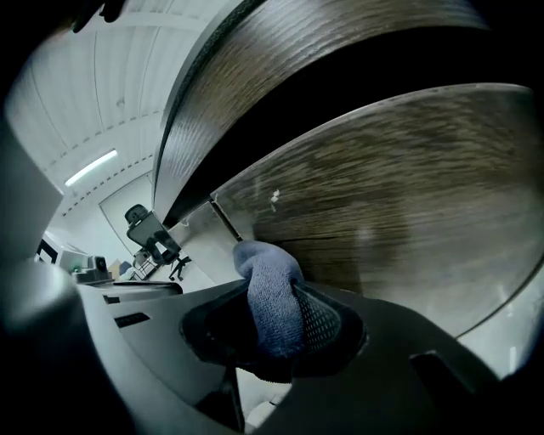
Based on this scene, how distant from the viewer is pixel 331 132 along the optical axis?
4.9 cm

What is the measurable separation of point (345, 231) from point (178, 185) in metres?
0.18

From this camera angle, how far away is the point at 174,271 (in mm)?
1617

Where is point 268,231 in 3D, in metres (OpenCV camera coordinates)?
(-0.004, 0.013, 0.111)

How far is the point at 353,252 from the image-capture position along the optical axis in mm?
80

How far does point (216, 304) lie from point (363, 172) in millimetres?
101

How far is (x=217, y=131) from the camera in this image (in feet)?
0.23

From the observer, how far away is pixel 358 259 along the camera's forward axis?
81 mm

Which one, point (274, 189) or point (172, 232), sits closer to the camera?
point (274, 189)

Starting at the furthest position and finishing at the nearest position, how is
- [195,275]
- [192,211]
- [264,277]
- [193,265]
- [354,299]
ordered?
[193,265], [195,275], [192,211], [264,277], [354,299]

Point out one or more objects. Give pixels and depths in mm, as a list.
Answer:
- cloth (270, 292): 75 mm
- door (390, 196): 50 mm

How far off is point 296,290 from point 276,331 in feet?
0.10

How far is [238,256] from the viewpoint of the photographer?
122mm

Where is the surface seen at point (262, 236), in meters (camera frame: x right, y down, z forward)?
(-0.010, 0.019, 0.120)

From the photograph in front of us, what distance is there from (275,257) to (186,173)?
119mm

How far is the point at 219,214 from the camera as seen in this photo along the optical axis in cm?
13.5

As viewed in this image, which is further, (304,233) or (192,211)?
(192,211)

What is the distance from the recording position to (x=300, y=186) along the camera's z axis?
0.07 m
